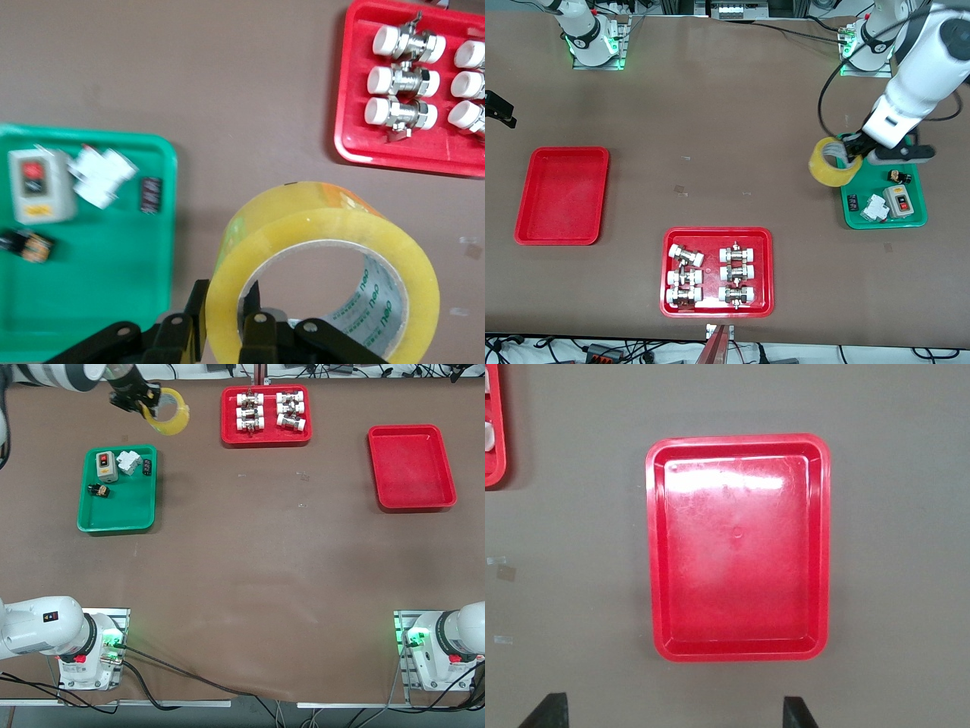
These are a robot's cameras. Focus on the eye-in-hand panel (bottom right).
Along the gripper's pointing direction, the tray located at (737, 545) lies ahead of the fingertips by 41.0 centimeters.
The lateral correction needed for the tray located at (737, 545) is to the right.
